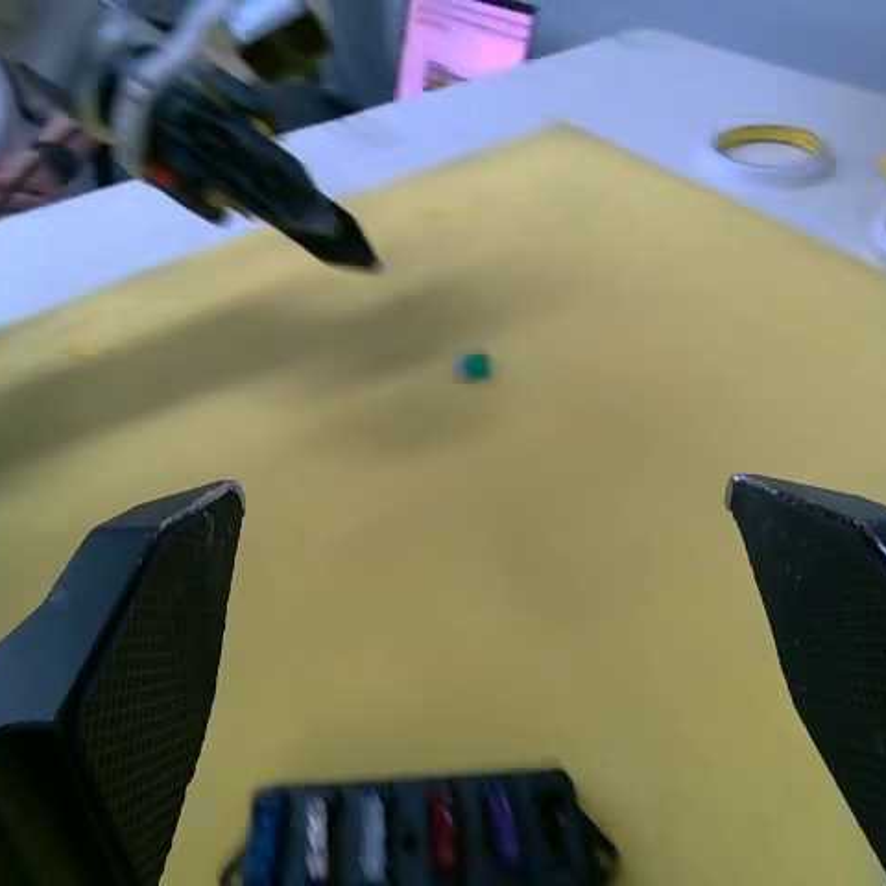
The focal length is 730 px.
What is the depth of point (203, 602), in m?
0.085
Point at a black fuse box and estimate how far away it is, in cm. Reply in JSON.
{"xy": [473, 829], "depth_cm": 19.1}
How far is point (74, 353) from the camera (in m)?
0.428
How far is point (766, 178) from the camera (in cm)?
54.1
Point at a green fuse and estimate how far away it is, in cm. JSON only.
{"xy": [473, 368], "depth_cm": 36.3}
